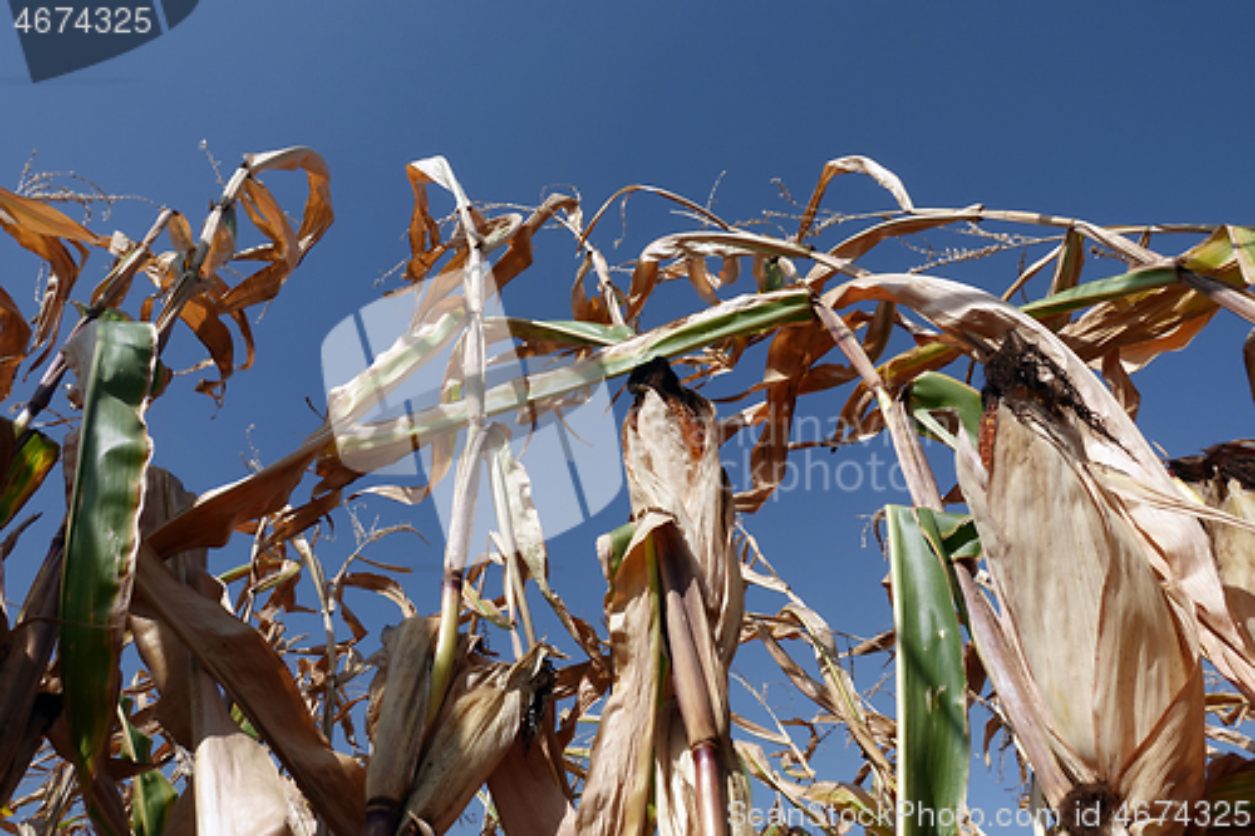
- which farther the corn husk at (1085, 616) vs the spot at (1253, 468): spot at (1253, 468)
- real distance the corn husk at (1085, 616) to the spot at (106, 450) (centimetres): 60.5
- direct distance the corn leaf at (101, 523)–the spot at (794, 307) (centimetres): 54.7
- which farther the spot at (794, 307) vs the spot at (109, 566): spot at (794, 307)
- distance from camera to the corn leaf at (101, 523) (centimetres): 53.0
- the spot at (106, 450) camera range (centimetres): 55.8
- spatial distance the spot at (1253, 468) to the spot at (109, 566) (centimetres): 78.7
